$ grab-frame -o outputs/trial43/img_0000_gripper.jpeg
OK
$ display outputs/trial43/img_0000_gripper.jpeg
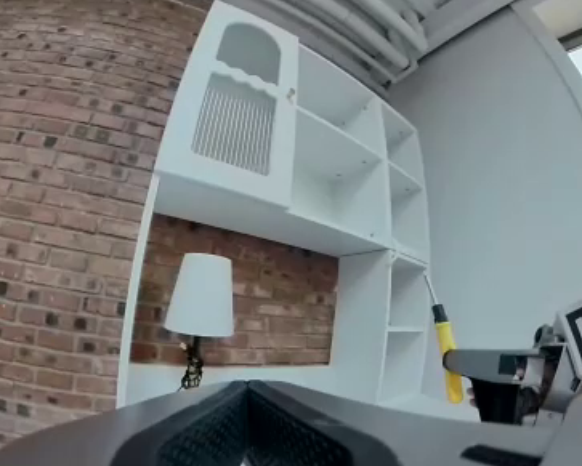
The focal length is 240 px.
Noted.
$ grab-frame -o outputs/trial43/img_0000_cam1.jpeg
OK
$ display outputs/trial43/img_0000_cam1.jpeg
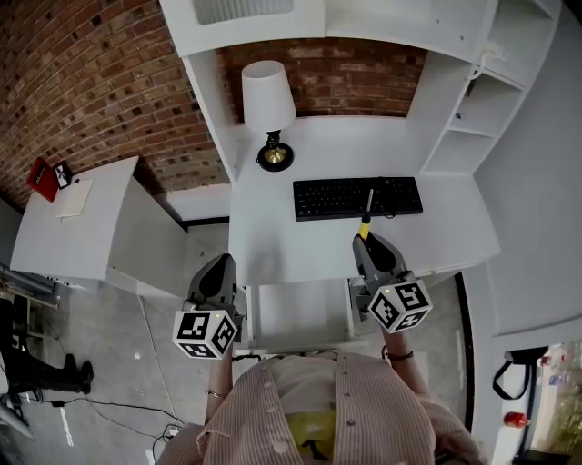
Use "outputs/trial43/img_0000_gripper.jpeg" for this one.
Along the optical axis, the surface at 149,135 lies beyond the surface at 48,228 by 22.7 cm.
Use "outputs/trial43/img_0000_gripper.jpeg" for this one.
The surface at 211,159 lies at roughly 46.7 cm from the camera.
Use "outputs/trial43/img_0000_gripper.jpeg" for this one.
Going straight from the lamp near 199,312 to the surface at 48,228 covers 53.1 cm.
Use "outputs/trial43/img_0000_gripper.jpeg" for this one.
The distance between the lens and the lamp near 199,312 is 44.2 cm.
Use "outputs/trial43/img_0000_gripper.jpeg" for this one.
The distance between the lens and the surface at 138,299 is 59.0 cm.
